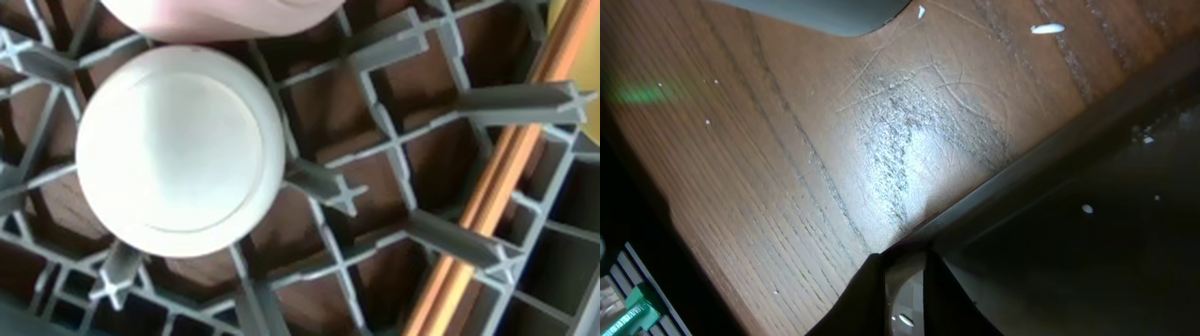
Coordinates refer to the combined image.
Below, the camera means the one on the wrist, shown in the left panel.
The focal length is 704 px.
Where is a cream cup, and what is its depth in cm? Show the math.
Location: (182, 149)
Opposite edges: (107, 227), (256, 77)
Span in the image = √((256 − 107)² + (227 − 77)²) = 211 px
Real span ≈ 5.8 cm
Depth = focal length × real span / span in the image = 704 × 5.8 / 211 = 19.4 cm
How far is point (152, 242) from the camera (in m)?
0.195
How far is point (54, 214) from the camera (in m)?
0.295
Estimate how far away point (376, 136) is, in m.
0.294
